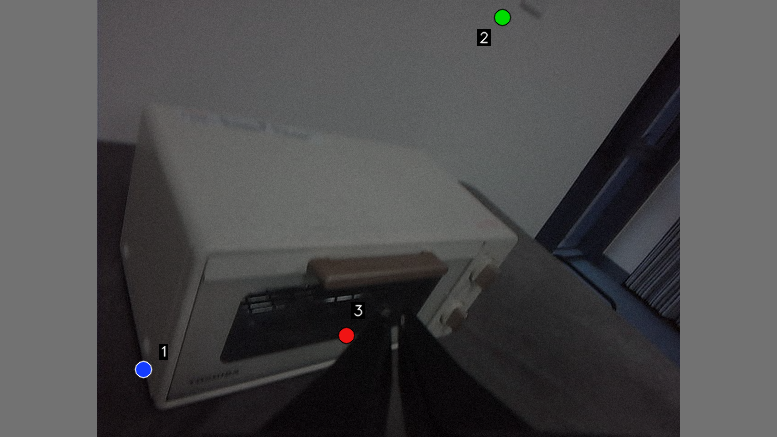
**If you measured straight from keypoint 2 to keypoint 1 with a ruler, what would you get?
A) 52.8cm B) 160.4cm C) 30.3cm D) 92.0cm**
D

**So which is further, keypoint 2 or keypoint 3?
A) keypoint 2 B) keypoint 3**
A

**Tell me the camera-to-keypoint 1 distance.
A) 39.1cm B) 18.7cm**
A

